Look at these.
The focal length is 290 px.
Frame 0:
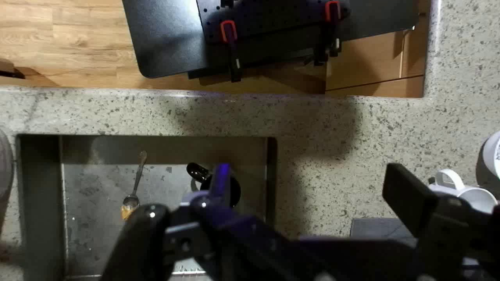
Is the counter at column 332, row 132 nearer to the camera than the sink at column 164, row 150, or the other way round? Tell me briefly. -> Going with the counter.
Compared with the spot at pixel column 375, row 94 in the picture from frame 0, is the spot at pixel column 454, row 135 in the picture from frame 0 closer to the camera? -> Yes
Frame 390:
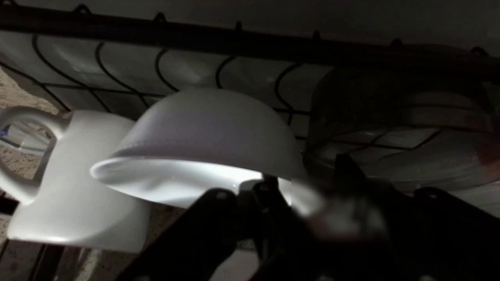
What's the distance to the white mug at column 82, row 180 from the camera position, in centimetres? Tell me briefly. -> Approximately 20.6 cm.
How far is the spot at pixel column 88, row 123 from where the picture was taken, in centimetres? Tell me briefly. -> Its depth is about 22.3 cm.
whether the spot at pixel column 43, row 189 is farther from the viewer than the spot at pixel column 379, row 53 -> Yes
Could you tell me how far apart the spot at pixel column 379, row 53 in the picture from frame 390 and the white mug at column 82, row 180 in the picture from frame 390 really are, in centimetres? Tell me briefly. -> 20.6 cm
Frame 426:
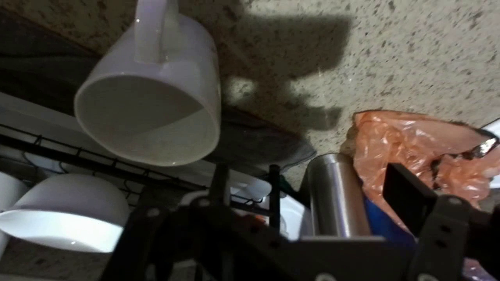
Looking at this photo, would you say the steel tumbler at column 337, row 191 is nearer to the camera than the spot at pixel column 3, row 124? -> No
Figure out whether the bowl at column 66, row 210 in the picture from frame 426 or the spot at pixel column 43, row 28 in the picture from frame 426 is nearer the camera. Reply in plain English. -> Looks like the spot at pixel column 43, row 28 in the picture from frame 426.
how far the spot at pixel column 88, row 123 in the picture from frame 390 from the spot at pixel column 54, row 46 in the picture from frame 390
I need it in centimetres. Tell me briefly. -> I get 7.2 cm.
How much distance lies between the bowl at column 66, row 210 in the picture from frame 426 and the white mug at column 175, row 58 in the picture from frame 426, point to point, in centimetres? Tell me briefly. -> Approximately 21.6 cm.
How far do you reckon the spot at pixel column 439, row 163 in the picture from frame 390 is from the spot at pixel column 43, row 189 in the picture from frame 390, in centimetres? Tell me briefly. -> That's roughly 26.8 cm.
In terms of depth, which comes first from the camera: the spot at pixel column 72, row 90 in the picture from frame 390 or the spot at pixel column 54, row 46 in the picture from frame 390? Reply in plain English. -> The spot at pixel column 54, row 46 in the picture from frame 390, by the look of it.
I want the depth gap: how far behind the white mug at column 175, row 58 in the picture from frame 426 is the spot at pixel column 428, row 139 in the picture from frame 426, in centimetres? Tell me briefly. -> Approximately 14.8 cm.
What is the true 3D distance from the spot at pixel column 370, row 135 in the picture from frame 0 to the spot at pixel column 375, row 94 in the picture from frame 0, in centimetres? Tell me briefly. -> It comes to 34.9 cm.
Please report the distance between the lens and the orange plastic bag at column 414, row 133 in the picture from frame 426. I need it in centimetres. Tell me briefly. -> 34.5 cm or so.
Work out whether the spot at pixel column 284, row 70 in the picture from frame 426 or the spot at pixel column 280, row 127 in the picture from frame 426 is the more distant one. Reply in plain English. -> The spot at pixel column 280, row 127 in the picture from frame 426, by depth.
